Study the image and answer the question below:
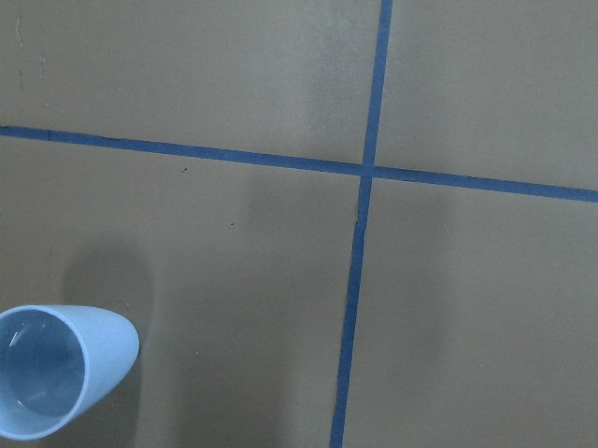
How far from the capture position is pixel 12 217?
0.382m

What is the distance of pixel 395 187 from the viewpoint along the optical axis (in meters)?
0.371

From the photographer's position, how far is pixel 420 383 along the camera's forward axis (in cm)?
35.1

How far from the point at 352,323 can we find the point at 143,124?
253 mm

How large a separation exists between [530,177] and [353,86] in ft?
0.559

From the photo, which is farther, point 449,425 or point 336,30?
point 336,30

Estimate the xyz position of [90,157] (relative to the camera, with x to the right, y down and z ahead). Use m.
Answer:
(-0.187, -0.058, 0.386)

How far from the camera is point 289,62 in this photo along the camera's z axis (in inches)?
15.30

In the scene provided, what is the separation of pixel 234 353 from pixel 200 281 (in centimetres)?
6.7

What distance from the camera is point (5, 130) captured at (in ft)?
1.288

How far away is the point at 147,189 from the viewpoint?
38.0 cm

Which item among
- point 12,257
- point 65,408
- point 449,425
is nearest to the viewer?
point 65,408

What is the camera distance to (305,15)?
39.3cm

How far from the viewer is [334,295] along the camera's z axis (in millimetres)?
362

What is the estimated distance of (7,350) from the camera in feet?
0.959

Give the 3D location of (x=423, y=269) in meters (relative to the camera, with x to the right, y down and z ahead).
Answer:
(0.103, 0.039, 0.362)

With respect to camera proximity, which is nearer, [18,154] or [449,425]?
[449,425]

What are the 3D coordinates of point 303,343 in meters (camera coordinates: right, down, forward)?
(0.003, 0.100, 0.358)

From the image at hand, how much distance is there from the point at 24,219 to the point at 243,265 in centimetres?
19.9

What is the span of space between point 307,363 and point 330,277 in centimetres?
7.3

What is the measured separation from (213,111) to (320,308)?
197 mm

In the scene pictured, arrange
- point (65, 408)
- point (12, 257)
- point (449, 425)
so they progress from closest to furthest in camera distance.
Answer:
point (65, 408), point (449, 425), point (12, 257)
